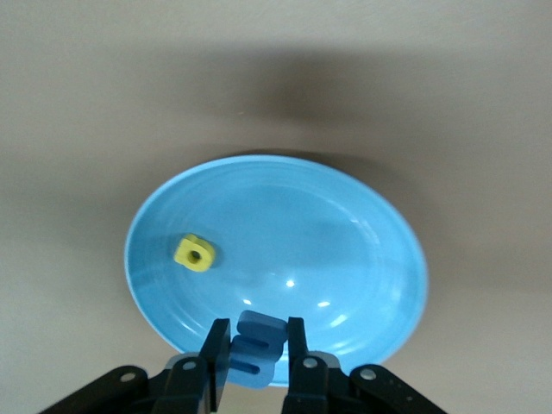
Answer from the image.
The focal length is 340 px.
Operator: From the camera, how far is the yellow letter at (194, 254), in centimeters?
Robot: About 23.7 centimeters.
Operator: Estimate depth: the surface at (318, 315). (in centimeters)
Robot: Around 25.1 centimeters.
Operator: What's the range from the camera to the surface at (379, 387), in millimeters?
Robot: 102 millimeters or so.
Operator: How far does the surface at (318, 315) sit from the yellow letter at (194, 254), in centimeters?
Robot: 10.3 centimeters or so.
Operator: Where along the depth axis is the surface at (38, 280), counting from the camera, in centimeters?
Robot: Its depth is about 27.4 centimeters.
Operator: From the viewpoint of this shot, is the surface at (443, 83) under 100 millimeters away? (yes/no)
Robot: no
